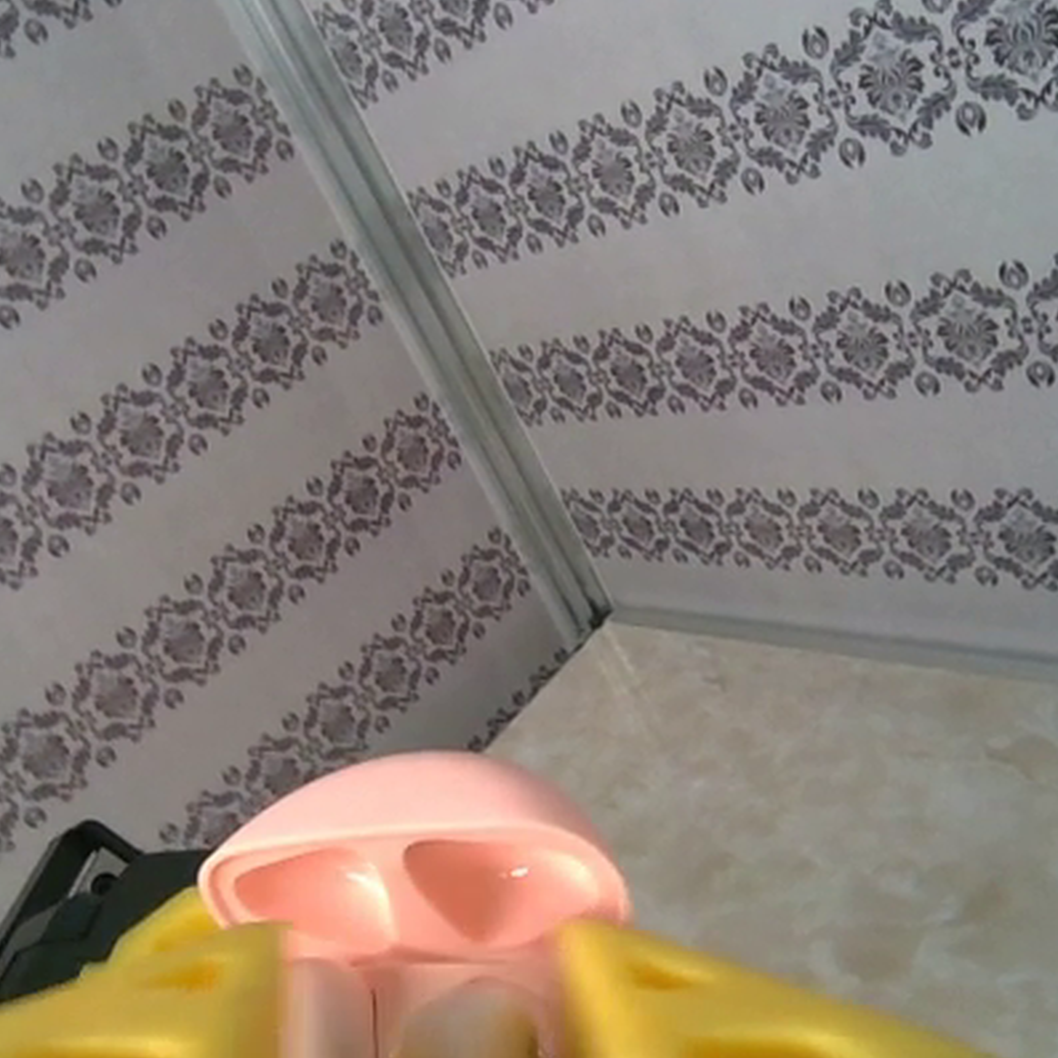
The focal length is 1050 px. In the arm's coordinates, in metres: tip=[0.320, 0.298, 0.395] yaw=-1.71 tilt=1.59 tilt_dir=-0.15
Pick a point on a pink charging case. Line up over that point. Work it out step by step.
Pink charging case: at (430, 872)
Spot straight below the gripper: (475, 1040)
Offset right in the picture ≈ 0.001 m
Offset up in the picture ≈ 0.014 m
Picture right, in the arm's axes = (cos(yaw), sin(yaw)) = (cos(-1.71), sin(-1.71)) = (-0.139, -0.990)
Picture up, in the arm's axes = (-sin(yaw), cos(yaw)) = (0.990, -0.139)
Move = offset right × picture right + offset up × picture up = 0.001 × (-0.139, -0.990) + 0.014 × (0.990, -0.139) = (0.014, -0.003) m
Target = tip + move = (0.320, 0.298) + (0.014, -0.003) = (0.334, 0.295) m
Distance to move = √(0.014² + (-0.003)²) = 0.014 m
Lined up before moving (within 0.02 m)? 0.014 < 0.02, so yes
